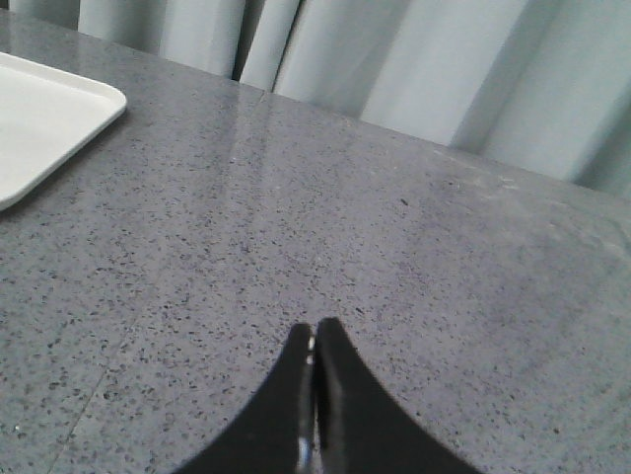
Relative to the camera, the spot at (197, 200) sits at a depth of 35.6 cm.
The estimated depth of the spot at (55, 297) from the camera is 24.7 cm.
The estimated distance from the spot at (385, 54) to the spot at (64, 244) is 45.6 cm.
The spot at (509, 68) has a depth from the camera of 58.9 cm.
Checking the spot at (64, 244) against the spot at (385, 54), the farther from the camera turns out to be the spot at (385, 54).
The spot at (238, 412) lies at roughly 22.3 cm from the camera.
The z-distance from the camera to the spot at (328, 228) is 37.7 cm.
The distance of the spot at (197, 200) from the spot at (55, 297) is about 13.0 cm.
